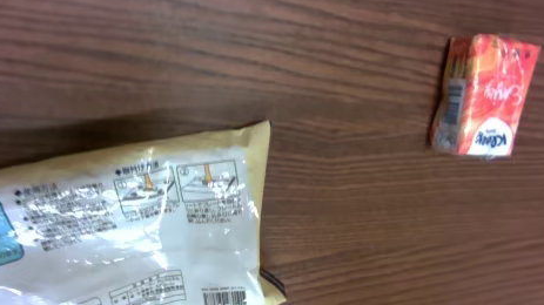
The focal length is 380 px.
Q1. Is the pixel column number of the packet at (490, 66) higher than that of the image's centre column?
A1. Yes

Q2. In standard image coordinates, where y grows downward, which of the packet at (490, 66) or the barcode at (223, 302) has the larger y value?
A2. The barcode

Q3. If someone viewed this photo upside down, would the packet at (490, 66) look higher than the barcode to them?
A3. No

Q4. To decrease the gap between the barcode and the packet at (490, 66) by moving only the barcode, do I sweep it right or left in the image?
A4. Right

